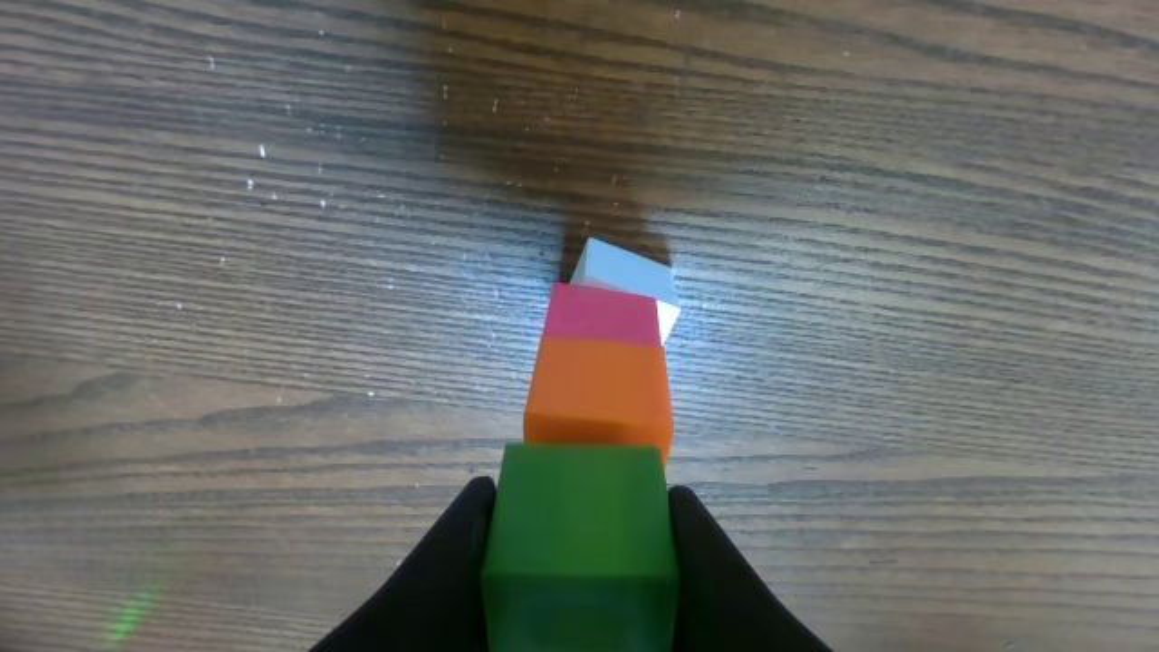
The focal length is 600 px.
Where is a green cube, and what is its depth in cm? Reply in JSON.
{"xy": [582, 580], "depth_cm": 7.9}
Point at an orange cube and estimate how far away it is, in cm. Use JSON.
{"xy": [602, 397], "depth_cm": 11.1}
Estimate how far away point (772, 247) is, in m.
0.17
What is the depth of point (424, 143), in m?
0.16
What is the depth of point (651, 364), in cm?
12.0
